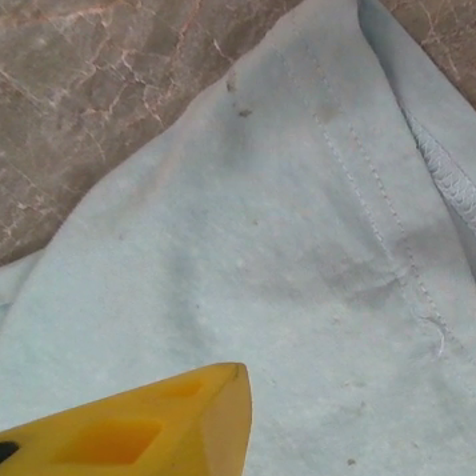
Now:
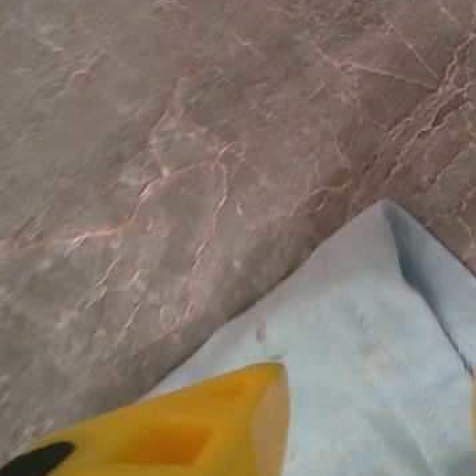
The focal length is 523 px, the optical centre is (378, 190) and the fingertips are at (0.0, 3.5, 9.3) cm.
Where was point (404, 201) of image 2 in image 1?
out of view
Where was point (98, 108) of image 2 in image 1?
out of view
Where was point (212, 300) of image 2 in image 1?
[192, 80]
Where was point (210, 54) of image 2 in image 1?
out of view
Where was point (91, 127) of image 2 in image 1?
out of view
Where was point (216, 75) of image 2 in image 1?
out of view
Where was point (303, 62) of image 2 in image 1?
out of view
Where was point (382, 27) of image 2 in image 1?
out of view
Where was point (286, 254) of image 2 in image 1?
[261, 34]
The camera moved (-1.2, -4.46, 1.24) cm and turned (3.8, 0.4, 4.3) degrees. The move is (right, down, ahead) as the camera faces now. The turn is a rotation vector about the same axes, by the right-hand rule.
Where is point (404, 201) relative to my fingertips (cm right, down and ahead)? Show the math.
In image 1: out of view, so can't triangulate
Depth by eye ≈ 12.0 cm
Right of the camera = (x - centre x) * depth / focal length = (404 - 378) * 12.0 / 523 = 0.6 cm
Down from the camera = (y - centre y) * depth / focal length = (201 - 190) * 12.0 / 523 = 0.3 cm
From the fingertips = (right, down, depth) - fingertips = (0.6, 0.3, 12.0) - (0.0, 3.5, 9.3) = (0.6, -3.2, 2.7) cm
Between the fingers? no
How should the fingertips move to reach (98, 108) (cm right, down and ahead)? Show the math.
In image 1: out of view, so can't triangulate
Depth by eye ≈ 12.5 cm
Right of the camera = (x - centre x) * depth / focal length = (98 - 378) * 12.5 / 523 = -6.7 cm
Down from the camera = (y - centre y) * depth / focal length = (108 - 190) * 12.5 / 523 = -2.0 cm
From the fingertips = (right, down, depth) - fingertips = (-6.7, -2.0, 12.5) - (0.0, 3.5, 9.3) = (-6.7, -5.5, 3.2) cm
Between the fingers? no
